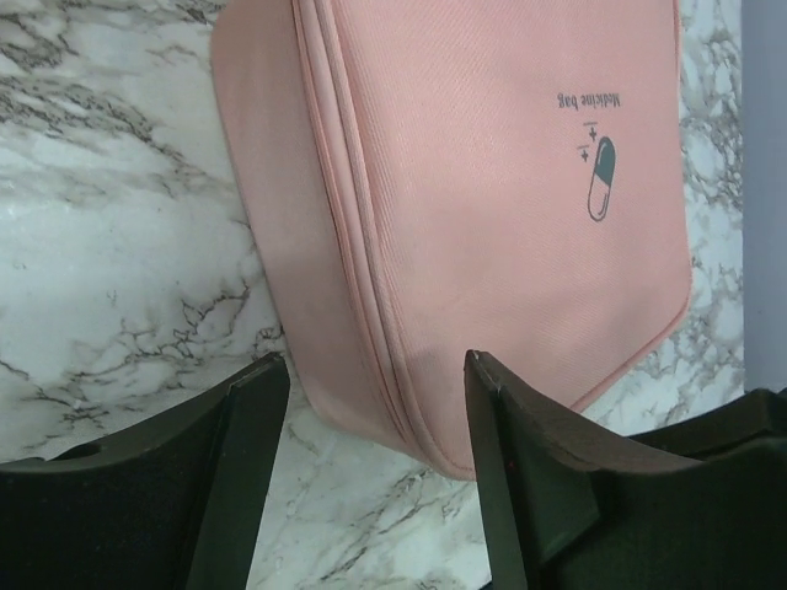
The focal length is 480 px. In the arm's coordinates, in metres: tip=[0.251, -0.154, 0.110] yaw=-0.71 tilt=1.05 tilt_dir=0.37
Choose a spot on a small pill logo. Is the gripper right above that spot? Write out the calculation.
Small pill logo: pixel (599, 191)
Going straight down, the gripper lands at: (248, 341)
Error right in the picture ≈ 0.132 m
Error up in the picture ≈ 0.070 m
Picture right, in the arm's axes = (cos(yaw), sin(yaw)) = (cos(-0.71), sin(-0.71)) = (0.758, -0.652)
Picture up, in the arm's axes = (-sin(yaw), cos(yaw)) = (0.652, 0.758)
Move = error right × picture right + error up × picture up = 0.132 × (0.758, -0.652) + 0.070 × (0.652, 0.758) = (0.146, -0.033) m
Target = tip + move = (0.251, -0.154) + (0.146, -0.033) = (0.397, -0.187) m
Length of the move = √(0.146² + (-0.033)²) = 0.150 m
Lined up (within 0.02 m)? 0.150 ≥ 0.02, so no
